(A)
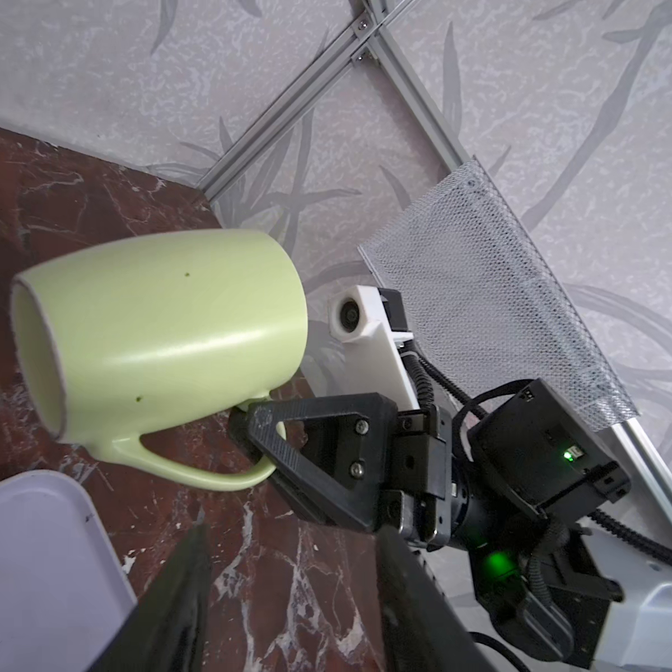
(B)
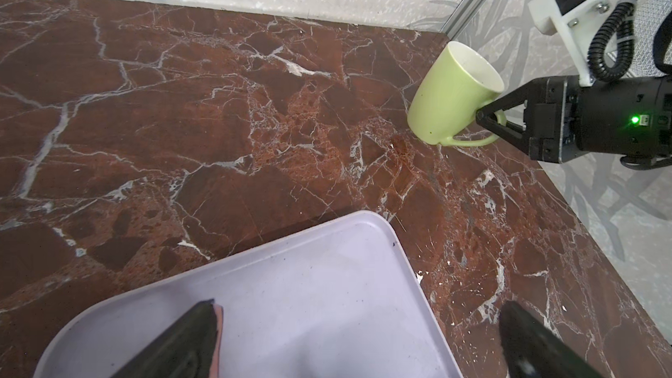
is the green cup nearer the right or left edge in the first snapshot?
left
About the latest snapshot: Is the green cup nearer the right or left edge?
right
